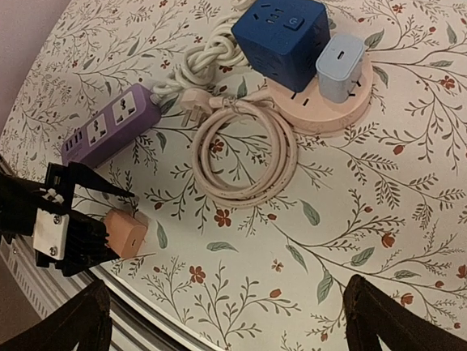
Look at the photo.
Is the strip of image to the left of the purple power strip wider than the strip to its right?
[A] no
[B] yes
[A] no
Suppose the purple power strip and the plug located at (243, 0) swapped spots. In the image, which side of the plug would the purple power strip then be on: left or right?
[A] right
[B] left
[A] right
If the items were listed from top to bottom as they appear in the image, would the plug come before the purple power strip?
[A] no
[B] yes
[B] yes
